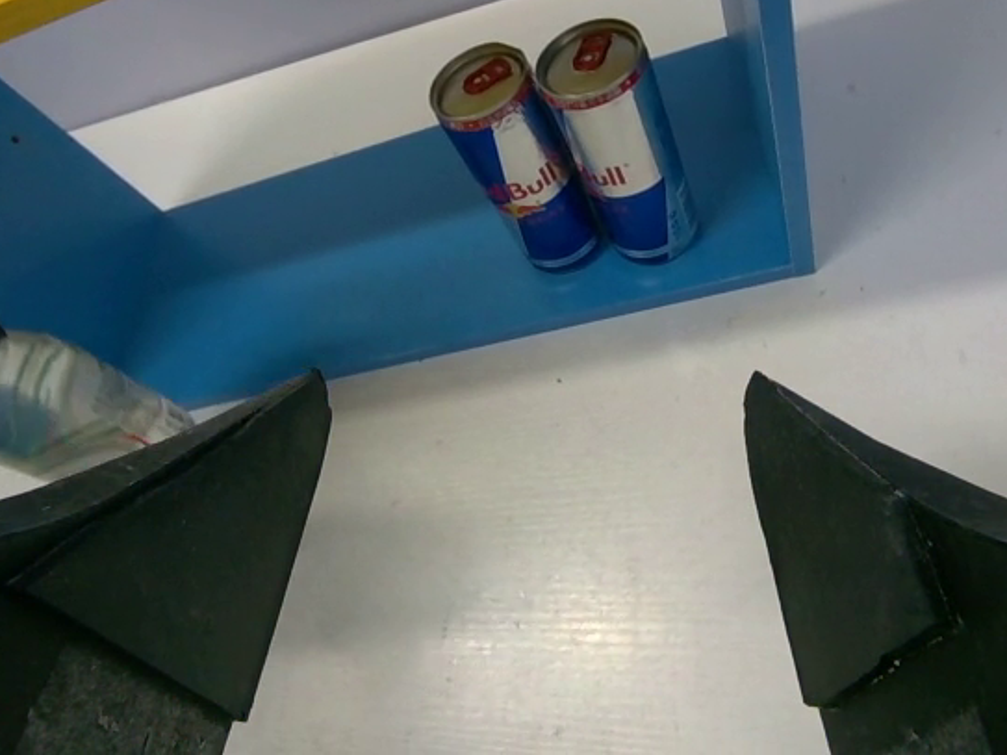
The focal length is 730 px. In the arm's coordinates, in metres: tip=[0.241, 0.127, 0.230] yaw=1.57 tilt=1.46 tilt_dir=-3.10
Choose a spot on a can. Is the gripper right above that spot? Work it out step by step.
Can: at (594, 73)
Spot straight below the gripper: (728, 607)
Error right in the picture ≈ -0.010 m
Error up in the picture ≈ 0.201 m
Picture right, in the arm's axes = (cos(yaw), sin(yaw)) = (cos(1.57), sin(1.57)) = (0.001, 1.000)
Picture up, in the arm's axes = (-sin(yaw), cos(yaw)) = (-1.000, 0.001)
Move = error right × picture right + error up × picture up = -0.010 × (0.001, 1.000) + 0.201 × (-1.000, 0.001) = (-0.201, -0.010) m
New position = tip + move = (0.241, 0.127) + (-0.201, -0.010) = (0.040, 0.117) m
Distance to move = √((-0.201)² + (-0.010)²) = 0.201 m
Lined up (within 0.02 m)? 0.201 ≥ 0.02, so no
